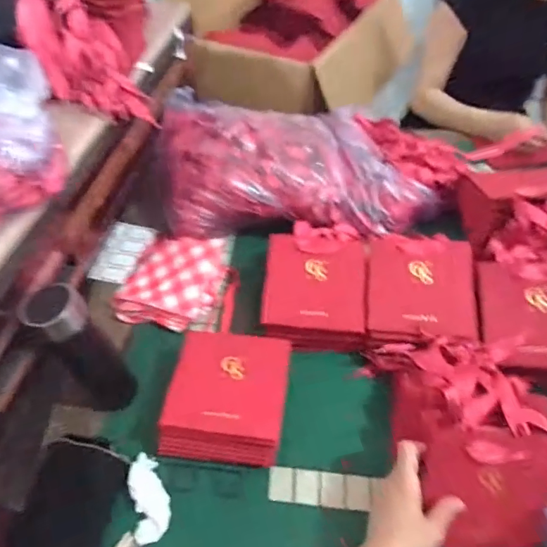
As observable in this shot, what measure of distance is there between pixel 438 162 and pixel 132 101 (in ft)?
1.789

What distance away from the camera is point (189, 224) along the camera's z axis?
761 millimetres

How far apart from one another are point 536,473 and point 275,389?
29.2 centimetres

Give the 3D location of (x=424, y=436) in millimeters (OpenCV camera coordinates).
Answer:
(169, 185, 509)

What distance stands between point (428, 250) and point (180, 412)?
401 mm

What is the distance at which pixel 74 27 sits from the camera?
1.884 ft

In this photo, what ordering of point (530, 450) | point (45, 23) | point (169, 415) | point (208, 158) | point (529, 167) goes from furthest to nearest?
point (529, 167), point (208, 158), point (45, 23), point (169, 415), point (530, 450)

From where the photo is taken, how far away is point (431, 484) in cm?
49.6

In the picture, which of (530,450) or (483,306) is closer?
(530,450)

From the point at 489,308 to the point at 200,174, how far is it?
0.482 m

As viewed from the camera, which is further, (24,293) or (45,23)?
(45,23)

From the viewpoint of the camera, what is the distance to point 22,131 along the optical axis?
451 mm

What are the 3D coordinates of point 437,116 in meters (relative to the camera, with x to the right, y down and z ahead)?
(0.399, -0.384, 1.112)

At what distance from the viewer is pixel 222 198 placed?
74.7 centimetres

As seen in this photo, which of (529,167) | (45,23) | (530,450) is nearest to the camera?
(530,450)

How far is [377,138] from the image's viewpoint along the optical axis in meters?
0.832

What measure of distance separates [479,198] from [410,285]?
0.743 ft

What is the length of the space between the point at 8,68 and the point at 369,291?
53.0 cm

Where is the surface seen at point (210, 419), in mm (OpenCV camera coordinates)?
(-78, 178, 541)

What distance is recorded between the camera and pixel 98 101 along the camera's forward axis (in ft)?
1.998

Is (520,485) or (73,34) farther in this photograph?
(73,34)

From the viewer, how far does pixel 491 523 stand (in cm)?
48.7

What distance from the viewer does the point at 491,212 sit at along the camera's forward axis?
2.248 ft
